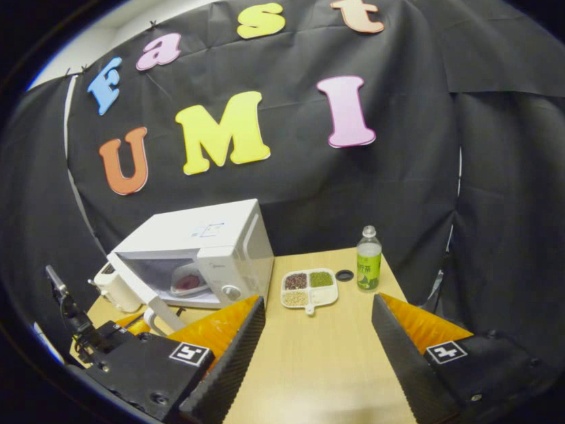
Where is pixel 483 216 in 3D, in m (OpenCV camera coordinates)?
(0.750, 0.014, 0.553)

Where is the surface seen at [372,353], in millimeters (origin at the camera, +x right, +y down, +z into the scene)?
(173, 333, 326)

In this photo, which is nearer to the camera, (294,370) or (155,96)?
(294,370)

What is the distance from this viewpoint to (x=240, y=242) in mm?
459

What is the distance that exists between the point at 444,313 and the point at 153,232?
1.518 meters

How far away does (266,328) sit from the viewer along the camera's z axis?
469mm

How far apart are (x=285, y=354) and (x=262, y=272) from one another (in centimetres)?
25.6

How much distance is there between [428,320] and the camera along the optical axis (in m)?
0.085

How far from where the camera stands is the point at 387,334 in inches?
3.73

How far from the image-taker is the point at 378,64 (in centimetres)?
54.0

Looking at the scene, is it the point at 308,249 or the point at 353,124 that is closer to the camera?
the point at 353,124

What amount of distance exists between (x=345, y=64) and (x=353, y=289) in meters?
0.842

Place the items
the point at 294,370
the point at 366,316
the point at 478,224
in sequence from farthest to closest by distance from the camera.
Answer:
the point at 478,224, the point at 366,316, the point at 294,370

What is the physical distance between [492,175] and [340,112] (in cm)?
60.6

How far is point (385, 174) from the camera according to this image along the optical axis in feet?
2.330

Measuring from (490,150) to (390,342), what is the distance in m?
0.800

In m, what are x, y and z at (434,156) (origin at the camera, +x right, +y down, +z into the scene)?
(0.560, -0.244, 0.635)

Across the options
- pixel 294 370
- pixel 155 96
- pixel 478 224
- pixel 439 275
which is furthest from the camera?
pixel 439 275

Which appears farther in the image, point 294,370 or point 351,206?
point 351,206

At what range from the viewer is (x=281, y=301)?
0.539 meters

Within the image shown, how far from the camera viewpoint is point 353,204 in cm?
77.3

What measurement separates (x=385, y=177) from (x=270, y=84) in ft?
1.867

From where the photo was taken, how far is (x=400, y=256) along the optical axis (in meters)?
0.832
